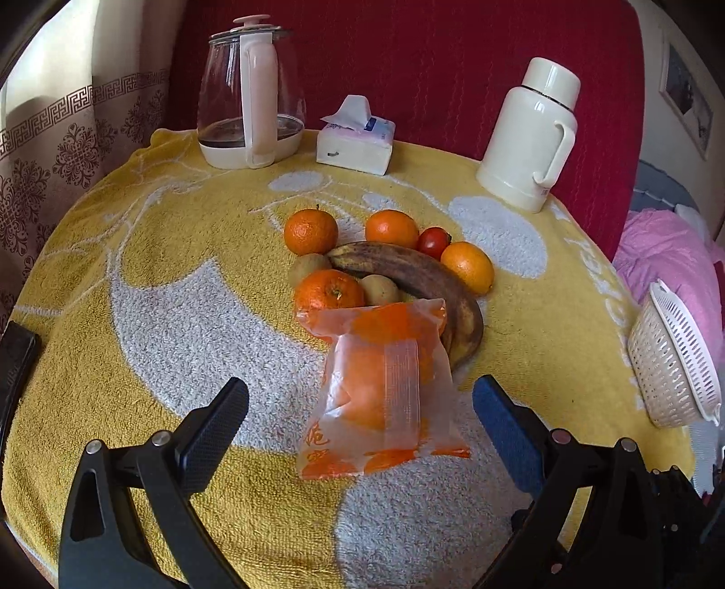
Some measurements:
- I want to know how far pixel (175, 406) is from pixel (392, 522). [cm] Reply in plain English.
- From pixel (175, 406) to pixel (392, 522) it is 12.5 cm.
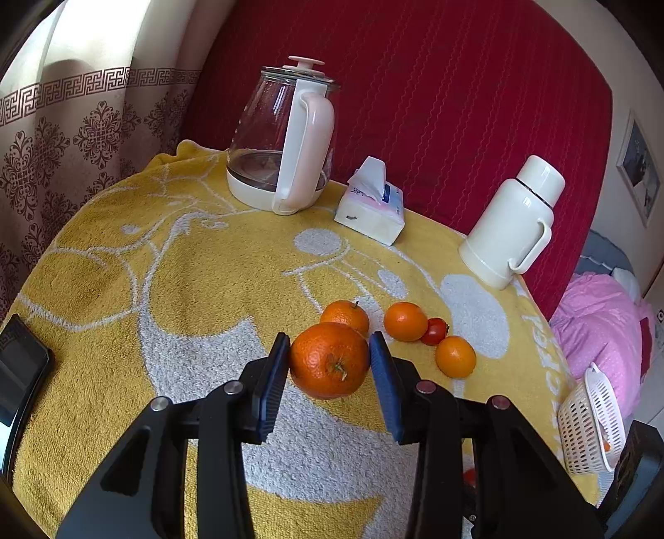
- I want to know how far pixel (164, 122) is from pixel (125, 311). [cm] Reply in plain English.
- From pixel (164, 122) to pixel (125, 311) it is 67.8 cm.
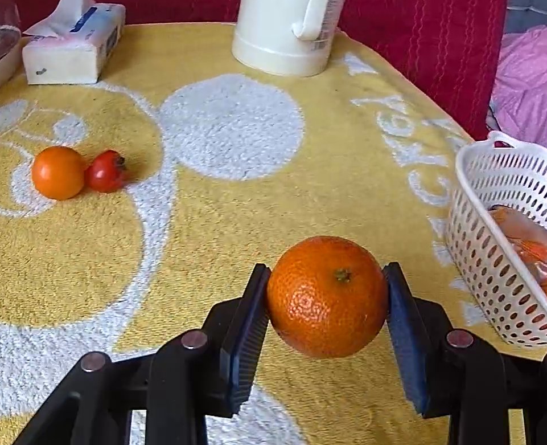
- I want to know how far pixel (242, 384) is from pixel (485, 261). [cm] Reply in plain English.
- From pixel (242, 384) to pixel (485, 261) it is 16.8 cm.
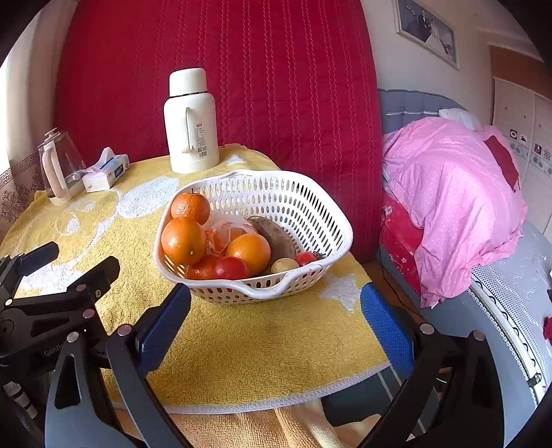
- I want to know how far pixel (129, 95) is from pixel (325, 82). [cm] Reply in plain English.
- From pixel (129, 95) to pixel (325, 82) it is 90.3 cm.
